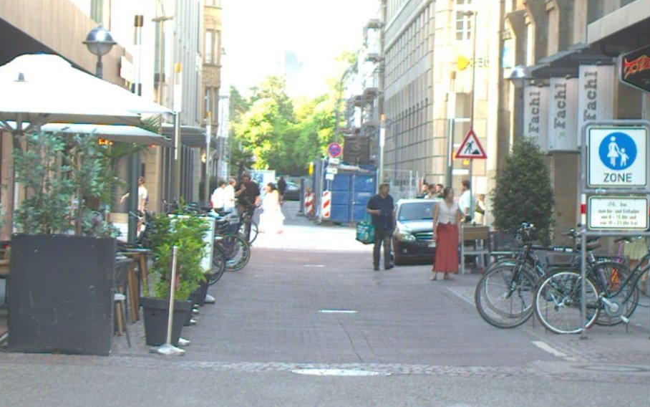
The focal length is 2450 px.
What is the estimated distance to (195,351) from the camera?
21.6 metres

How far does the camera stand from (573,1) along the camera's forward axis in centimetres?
5673

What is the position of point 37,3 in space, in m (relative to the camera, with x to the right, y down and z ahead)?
(-3.95, -2.73, 33.62)

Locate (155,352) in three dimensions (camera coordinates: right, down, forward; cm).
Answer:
(-149, 131, 2164)

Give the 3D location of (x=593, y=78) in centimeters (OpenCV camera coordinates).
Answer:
(526, -243, 4835)

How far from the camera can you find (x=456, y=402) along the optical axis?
1743 centimetres

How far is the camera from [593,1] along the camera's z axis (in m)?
53.0

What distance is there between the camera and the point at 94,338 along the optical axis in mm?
20653

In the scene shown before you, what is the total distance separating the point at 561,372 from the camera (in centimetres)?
2073

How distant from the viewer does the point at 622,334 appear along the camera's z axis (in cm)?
2631

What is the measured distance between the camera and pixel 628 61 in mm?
45241

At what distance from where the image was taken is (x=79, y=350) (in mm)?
20642
